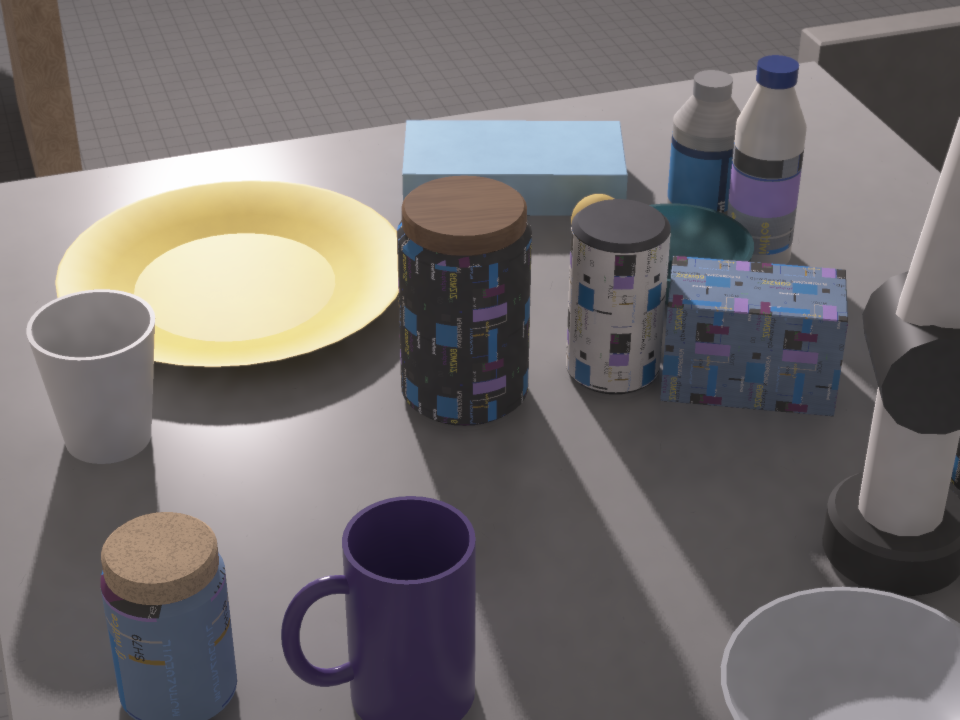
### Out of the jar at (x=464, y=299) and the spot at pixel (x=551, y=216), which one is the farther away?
The spot at pixel (x=551, y=216).

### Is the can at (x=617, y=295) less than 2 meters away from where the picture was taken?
Yep.

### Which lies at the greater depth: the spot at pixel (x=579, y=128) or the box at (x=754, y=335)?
The spot at pixel (x=579, y=128).

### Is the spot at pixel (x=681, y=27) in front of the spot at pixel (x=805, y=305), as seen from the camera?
Nope.

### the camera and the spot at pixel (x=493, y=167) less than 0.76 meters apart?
Nope.

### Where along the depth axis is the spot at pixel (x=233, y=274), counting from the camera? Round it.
1.3 meters.

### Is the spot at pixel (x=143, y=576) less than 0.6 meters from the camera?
Nope.

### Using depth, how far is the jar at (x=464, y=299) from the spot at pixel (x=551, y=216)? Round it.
0.3 meters.

